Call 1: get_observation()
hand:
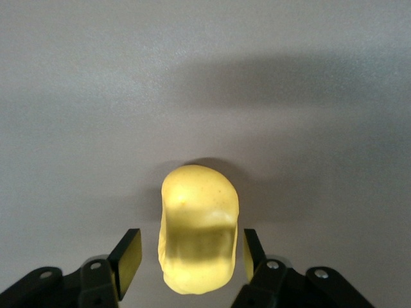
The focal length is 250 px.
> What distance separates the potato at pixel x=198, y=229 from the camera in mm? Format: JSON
{"result_mm": 145}
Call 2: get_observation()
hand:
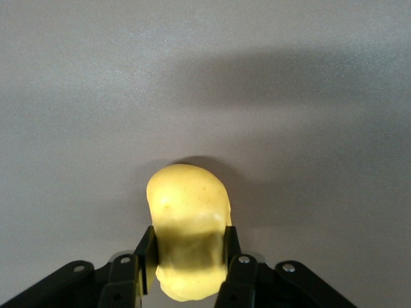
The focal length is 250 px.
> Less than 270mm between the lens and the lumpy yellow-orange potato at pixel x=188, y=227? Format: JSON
{"result": true}
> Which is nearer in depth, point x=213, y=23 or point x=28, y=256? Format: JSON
{"result": "point x=213, y=23"}
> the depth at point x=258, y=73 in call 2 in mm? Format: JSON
{"result_mm": 148}
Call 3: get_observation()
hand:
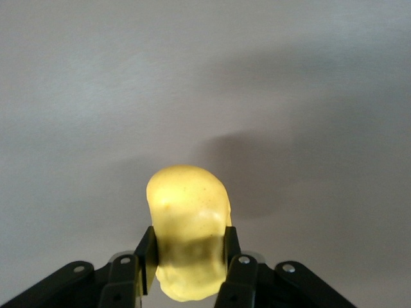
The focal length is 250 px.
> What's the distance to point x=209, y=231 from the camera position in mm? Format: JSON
{"result_mm": 143}
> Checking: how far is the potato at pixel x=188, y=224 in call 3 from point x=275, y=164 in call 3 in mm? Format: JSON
{"result_mm": 130}
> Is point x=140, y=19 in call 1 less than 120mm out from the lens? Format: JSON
{"result": false}
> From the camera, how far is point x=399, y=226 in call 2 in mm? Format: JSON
{"result_mm": 170}
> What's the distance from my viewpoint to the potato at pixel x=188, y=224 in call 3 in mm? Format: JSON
{"result_mm": 139}
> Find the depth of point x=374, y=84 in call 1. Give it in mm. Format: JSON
{"result_mm": 153}
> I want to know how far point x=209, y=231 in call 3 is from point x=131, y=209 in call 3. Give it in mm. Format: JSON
{"result_mm": 143}
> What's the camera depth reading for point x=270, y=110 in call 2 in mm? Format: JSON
{"result_mm": 153}
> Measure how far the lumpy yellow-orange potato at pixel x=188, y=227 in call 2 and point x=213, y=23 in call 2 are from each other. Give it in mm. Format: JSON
{"result_mm": 117}
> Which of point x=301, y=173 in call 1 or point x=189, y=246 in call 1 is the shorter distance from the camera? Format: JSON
{"result": "point x=189, y=246 in call 1"}
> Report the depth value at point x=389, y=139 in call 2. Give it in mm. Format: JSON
{"result_mm": 153}
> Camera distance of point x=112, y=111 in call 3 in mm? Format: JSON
{"result_mm": 232}
